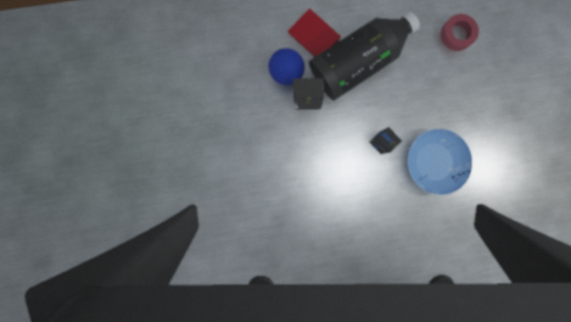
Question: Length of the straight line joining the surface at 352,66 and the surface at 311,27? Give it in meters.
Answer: 0.113m.

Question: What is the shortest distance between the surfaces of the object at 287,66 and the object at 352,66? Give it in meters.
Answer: 0.006m.

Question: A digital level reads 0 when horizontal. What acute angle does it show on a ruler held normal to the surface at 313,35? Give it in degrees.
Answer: 90°.

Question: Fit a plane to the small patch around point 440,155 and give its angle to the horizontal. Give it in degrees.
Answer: 0°.

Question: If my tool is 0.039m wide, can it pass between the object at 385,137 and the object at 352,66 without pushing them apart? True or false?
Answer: True.

